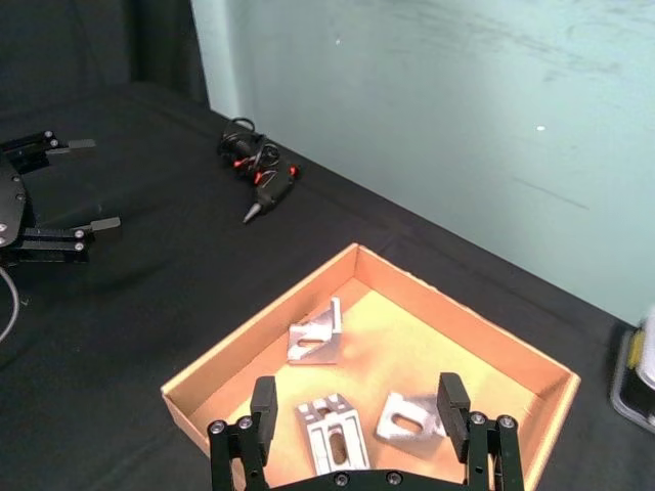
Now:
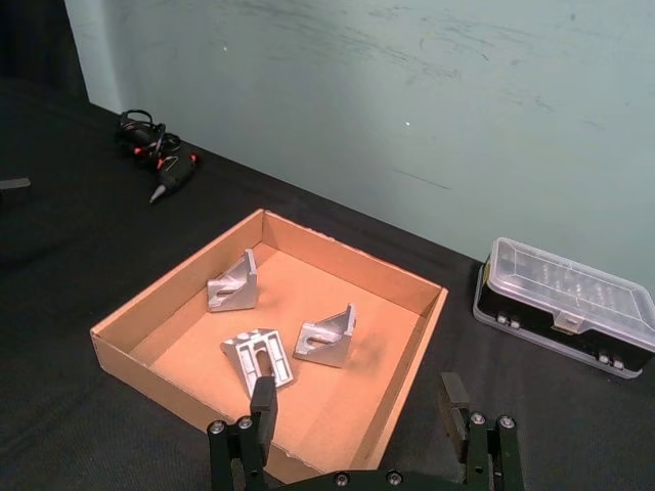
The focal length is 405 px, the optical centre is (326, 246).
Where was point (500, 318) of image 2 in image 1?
[652, 419]
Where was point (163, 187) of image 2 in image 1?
[258, 206]
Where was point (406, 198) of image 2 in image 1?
[531, 214]
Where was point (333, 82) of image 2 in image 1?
[453, 78]
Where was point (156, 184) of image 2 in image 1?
[251, 202]
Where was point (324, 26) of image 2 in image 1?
[449, 13]
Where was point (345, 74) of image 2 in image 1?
[468, 69]
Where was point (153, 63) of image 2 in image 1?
[266, 58]
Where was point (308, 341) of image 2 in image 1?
[393, 417]
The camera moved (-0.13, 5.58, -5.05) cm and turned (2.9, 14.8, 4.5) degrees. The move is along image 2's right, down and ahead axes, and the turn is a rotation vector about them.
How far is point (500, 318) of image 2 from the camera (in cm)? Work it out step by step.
Match in image 1: (652, 419)
Lens distortion: small
Corrected for the turn = (652, 419) rotated by (-2.9, -14.8, -4.5) degrees = (522, 396)
Parallax in y = 396 - 318 = 78 px
Pixels from centre = 396 - 246 = 150 px
Depth = (focal length * move down - pixels from centre * move ahead) / parallax = (405 * 5.58 - 150 * (-5.05)) / 78 = (2259.9 - (-757.5)) / 78 = 3017.4 / 78 = 38.7 cm
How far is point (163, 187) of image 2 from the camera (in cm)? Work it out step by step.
Match in image 1: (258, 206)
Lens distortion: small
Corrected for the turn = (258, 206) rotated by (-2.9, -14.8, -4.5) degrees = (141, 234)
Parallax in y = 234 - 187 = 47 px
Pixels from centre = 234 - 246 = -12 px
Depth = (focal length * move down - pixels from centre * move ahead) / parallax = (405 * 5.58 - (-12) * (-5.05)) / 47 = (2259.9 - 60.6) / 47 = 2199.3 / 47 = 46.8 cm
